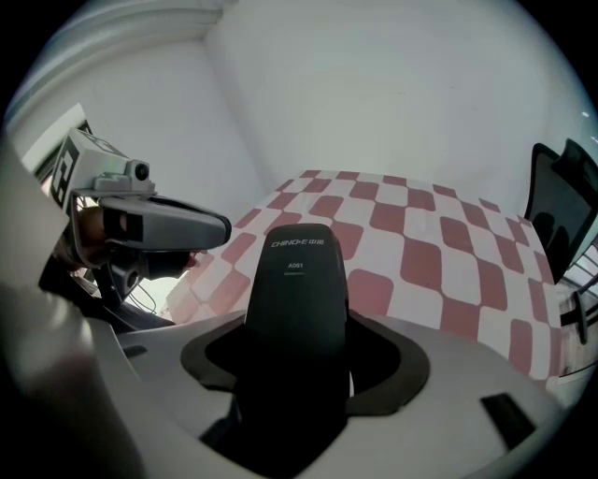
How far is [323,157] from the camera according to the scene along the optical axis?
0.934 metres

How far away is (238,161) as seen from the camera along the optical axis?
3.830 ft

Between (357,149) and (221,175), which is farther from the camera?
(221,175)

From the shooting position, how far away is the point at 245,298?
0.213 meters

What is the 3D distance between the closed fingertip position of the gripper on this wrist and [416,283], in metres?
0.177

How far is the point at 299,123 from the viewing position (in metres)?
0.818

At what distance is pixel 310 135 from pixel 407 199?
0.874 m

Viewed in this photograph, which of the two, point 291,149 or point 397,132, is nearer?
point 397,132

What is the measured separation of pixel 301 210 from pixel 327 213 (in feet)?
0.220

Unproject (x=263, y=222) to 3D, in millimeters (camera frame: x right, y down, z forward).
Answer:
(-92, -43, 346)

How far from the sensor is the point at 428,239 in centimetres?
19.5

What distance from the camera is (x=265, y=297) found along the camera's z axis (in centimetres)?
9.2

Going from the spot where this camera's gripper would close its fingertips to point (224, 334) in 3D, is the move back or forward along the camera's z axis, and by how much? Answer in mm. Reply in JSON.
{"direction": "back", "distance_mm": 44}

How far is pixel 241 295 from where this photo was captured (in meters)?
0.220

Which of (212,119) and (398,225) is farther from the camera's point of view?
(212,119)

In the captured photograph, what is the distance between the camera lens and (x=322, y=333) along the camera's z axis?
0.076 meters

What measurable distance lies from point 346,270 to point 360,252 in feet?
0.136

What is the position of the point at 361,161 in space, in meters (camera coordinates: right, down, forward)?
(0.399, -0.516, 0.824)

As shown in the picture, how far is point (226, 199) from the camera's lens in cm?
119.0

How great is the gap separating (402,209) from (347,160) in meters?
0.782

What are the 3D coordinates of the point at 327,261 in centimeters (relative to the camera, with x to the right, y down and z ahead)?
(2.0, 1.6, 10.1)

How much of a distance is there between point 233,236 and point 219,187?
3.389ft

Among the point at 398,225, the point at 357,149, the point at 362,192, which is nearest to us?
the point at 398,225

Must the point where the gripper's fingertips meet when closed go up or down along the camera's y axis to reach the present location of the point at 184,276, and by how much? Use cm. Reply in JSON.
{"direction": "down", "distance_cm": 3.8}

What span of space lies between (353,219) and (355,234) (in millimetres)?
41

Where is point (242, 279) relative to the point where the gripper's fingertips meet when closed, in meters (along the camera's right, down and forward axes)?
(-0.099, 0.019, 0.135)

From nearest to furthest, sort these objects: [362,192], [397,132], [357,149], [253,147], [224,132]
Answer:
[362,192] → [397,132] → [357,149] → [224,132] → [253,147]
